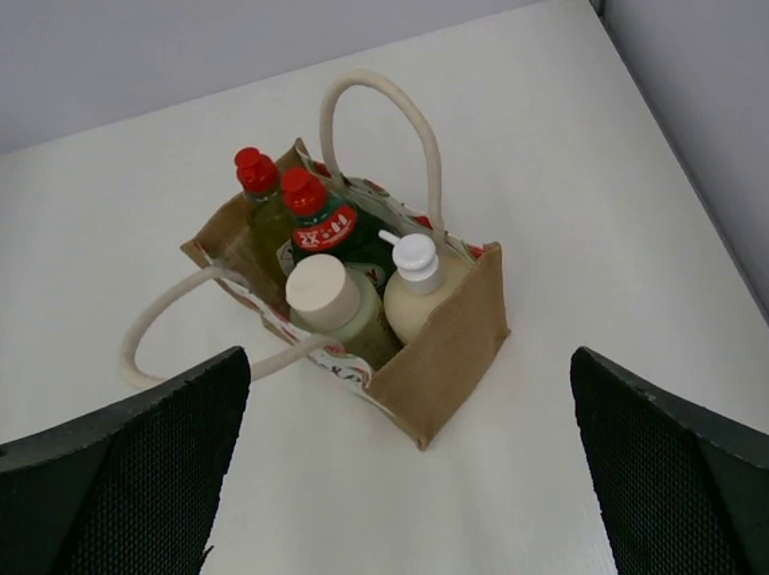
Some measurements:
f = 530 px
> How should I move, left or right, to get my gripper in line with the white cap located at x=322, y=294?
Left.
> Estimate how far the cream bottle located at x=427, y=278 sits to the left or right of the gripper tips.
9 mm right.
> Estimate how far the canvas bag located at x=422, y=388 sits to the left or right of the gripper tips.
6 mm right.
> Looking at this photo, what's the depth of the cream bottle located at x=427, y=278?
Roughly 367 mm.
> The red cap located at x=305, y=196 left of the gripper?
Yes.
